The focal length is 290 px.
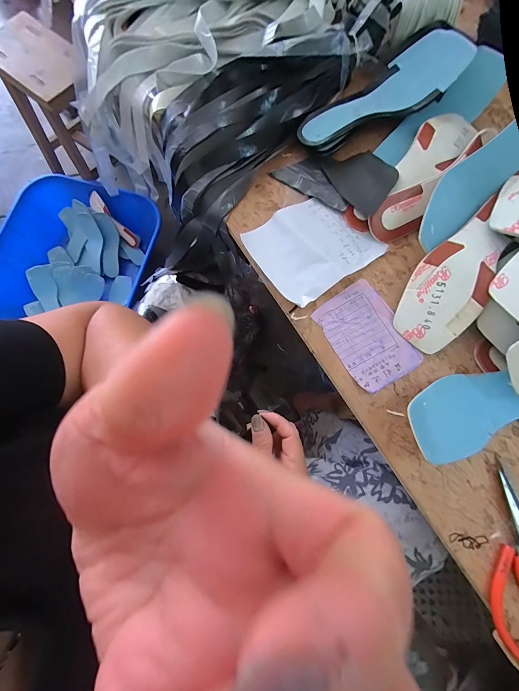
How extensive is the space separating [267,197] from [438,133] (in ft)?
0.81

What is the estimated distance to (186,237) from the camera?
470 millimetres

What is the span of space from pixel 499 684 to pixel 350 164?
139.3cm

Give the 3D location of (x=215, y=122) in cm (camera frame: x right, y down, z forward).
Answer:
(-6.1, -30.7, 40.0)

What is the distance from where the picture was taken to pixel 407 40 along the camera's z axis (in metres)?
0.43

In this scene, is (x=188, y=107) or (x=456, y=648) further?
(x=456, y=648)

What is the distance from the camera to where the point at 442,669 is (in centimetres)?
85.0

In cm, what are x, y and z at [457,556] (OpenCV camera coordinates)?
(21.3, 22.8, 31.3)

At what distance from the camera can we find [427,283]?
35.7 centimetres

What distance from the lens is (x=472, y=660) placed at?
0.84 m

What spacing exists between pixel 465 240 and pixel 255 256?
258 millimetres

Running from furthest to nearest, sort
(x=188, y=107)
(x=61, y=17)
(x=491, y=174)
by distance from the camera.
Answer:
(x=61, y=17) → (x=188, y=107) → (x=491, y=174)

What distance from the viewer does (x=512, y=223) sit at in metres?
0.34

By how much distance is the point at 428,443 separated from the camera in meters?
0.31

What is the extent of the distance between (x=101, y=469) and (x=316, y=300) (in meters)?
0.34

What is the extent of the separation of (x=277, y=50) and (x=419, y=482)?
0.59 meters

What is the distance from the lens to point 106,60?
0.45m

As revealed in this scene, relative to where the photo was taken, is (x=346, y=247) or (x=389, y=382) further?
(x=346, y=247)

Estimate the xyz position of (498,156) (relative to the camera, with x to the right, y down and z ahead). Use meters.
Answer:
(0.299, -0.237, 0.364)

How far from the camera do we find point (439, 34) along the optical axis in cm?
40.1

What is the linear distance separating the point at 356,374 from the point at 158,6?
65.6 cm

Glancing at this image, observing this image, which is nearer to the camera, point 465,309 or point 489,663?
point 465,309

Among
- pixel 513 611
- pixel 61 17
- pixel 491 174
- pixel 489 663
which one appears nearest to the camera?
pixel 513 611
